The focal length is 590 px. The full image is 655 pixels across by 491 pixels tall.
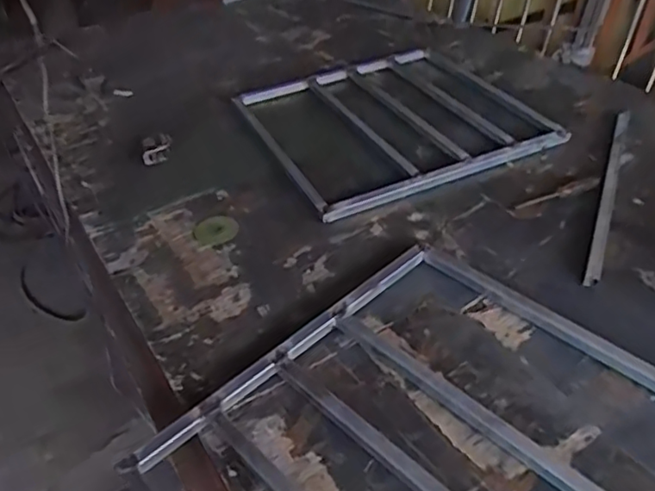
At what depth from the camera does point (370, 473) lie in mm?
684

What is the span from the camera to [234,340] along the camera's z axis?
0.85 metres

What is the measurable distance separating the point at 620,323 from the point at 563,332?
9.0 cm

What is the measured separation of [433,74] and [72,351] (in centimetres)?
134.2

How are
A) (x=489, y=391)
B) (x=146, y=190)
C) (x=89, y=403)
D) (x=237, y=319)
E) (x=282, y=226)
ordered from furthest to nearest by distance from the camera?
(x=89, y=403), (x=146, y=190), (x=282, y=226), (x=237, y=319), (x=489, y=391)

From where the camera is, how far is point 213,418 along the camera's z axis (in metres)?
0.73

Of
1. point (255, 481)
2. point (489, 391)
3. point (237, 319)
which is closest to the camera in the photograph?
point (255, 481)

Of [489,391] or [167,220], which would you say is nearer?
[489,391]

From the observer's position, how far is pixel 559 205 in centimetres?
102.7

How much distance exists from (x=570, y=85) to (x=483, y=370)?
840 mm

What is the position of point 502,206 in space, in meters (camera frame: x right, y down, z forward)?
(0.306, -0.069, 1.036)

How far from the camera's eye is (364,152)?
117.1 centimetres

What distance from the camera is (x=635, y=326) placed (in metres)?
0.84

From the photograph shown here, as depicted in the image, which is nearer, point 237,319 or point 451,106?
point 237,319

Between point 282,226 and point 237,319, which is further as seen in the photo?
point 282,226

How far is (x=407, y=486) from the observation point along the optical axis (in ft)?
2.18

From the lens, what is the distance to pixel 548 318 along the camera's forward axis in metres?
0.84

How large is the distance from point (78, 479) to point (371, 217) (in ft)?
3.42

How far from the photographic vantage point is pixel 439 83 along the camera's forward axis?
139.2cm

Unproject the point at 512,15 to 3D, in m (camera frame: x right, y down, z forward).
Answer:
(0.586, -0.728, 1.863)

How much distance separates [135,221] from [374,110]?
616mm

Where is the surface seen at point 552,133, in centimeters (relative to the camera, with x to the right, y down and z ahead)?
(45.2, -22.4, 118.1)

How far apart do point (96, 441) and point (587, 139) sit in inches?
58.06
